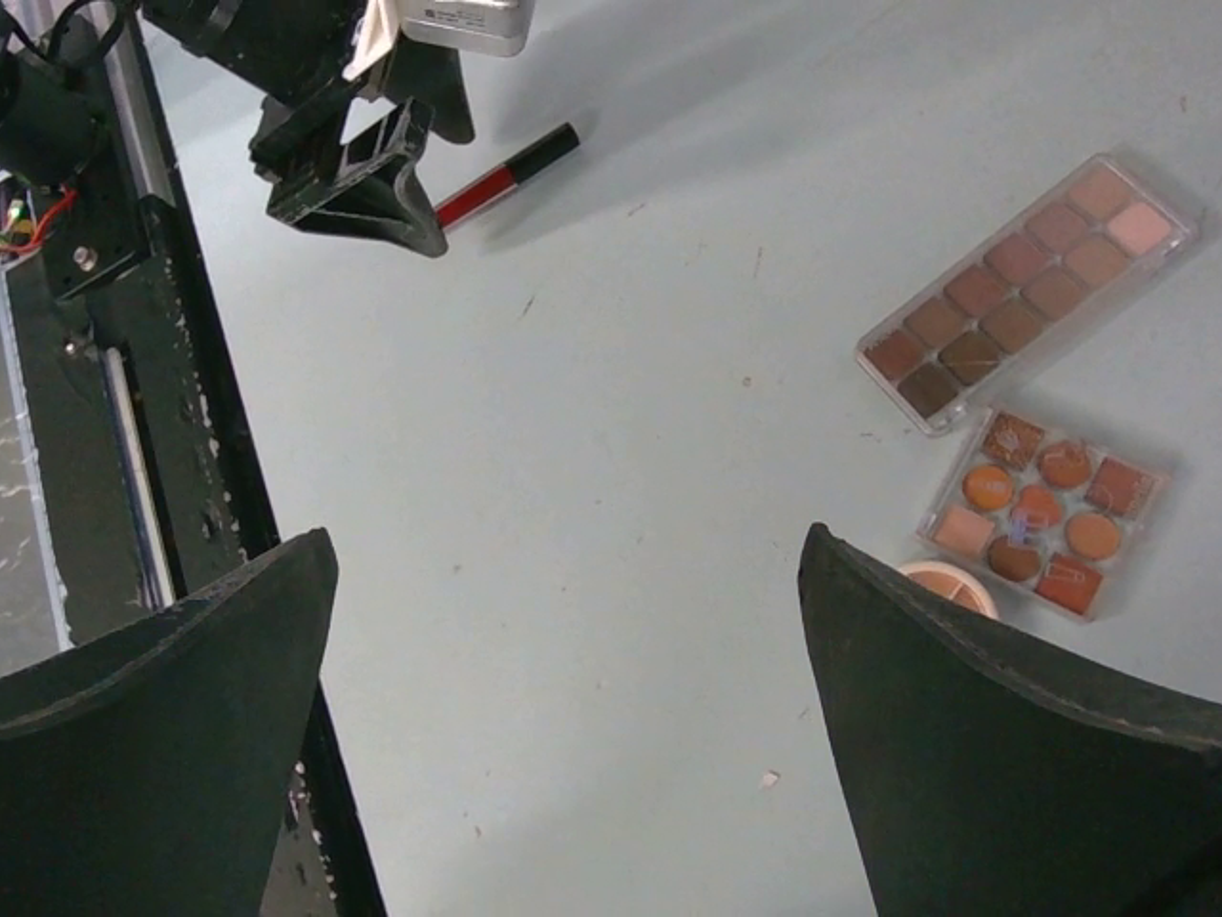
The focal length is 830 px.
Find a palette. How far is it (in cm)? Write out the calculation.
Location: (1056, 268)
Edges: (893, 398), (1155, 193)
Size in pixels = sqrt((1155 - 893)**2 + (398 - 193)**2) = 333 px
Physical size ~ 13.4 cm
Distance = focal length * physical size / size in pixels = 830 * 13.4 / 333 = 33.4 cm
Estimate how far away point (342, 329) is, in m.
0.442
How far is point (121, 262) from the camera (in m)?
0.490
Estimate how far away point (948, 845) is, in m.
0.091
